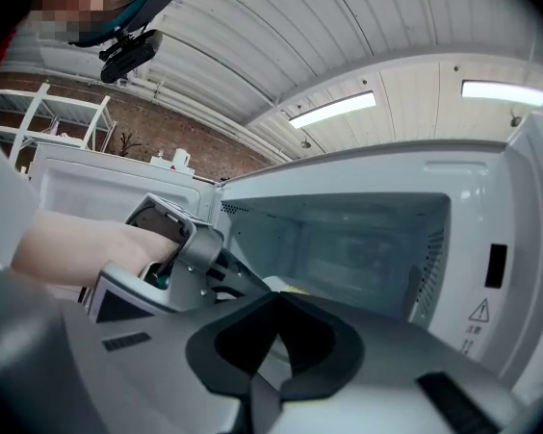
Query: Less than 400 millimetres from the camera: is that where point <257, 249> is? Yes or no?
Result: Yes
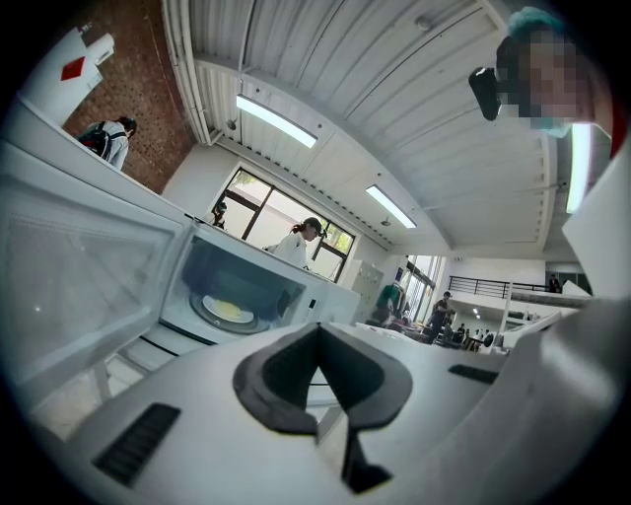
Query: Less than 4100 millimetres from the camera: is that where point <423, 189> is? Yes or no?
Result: Yes
